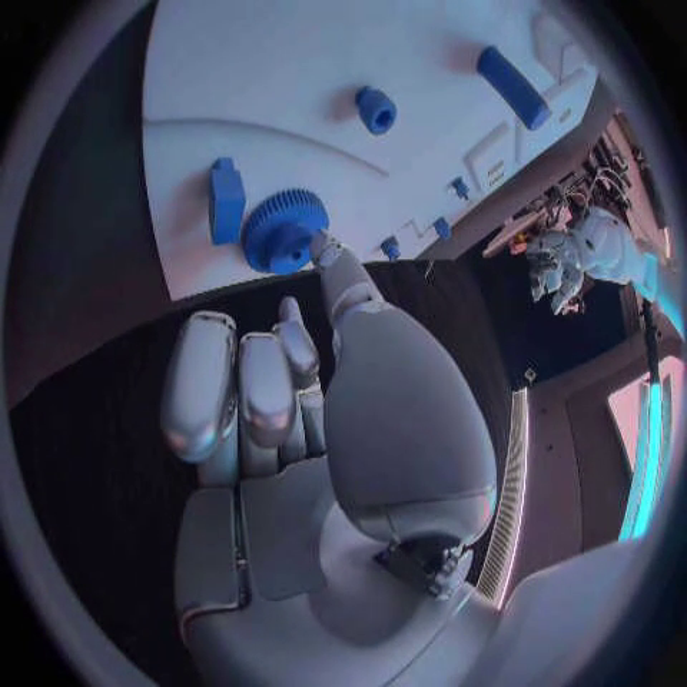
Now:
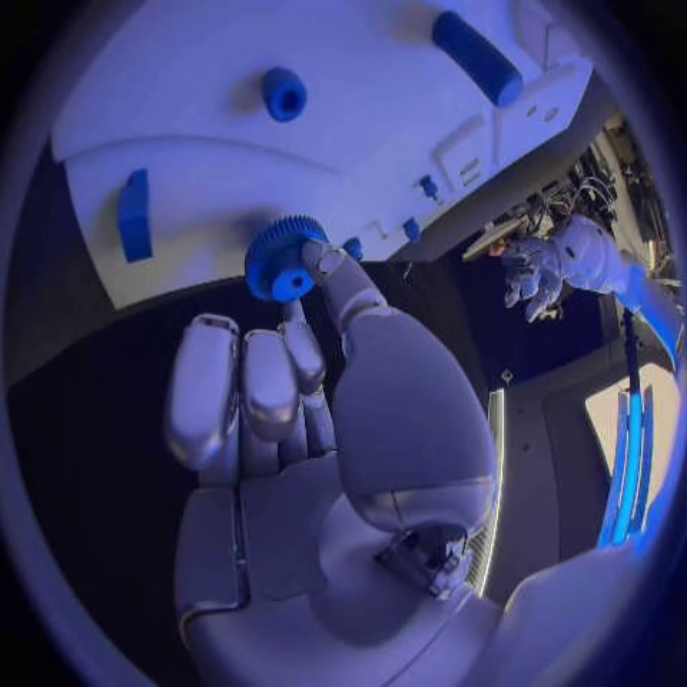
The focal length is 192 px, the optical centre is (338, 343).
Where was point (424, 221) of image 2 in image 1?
[452, 219]
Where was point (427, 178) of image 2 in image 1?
[459, 179]
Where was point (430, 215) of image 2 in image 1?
[458, 213]
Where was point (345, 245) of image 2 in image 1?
[383, 243]
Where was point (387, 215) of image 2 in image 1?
[421, 214]
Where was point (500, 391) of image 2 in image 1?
[523, 390]
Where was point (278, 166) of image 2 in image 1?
[344, 169]
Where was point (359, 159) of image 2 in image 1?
[408, 165]
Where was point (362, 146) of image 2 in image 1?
[412, 154]
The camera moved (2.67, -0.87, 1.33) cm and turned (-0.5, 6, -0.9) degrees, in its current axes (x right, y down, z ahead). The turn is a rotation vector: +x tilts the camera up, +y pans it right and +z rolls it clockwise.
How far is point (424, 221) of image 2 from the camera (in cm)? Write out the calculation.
Match in image 1: (452, 219)
Lens distortion: too large to triangulate
Depth: about 25.6 cm
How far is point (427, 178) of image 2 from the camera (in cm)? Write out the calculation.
Match in image 1: (459, 179)
Lens distortion: too large to triangulate
Depth: about 15.0 cm
